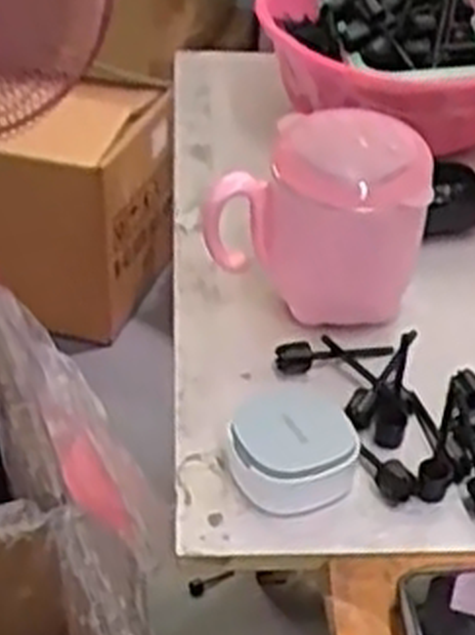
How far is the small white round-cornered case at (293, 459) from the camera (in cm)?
50.2
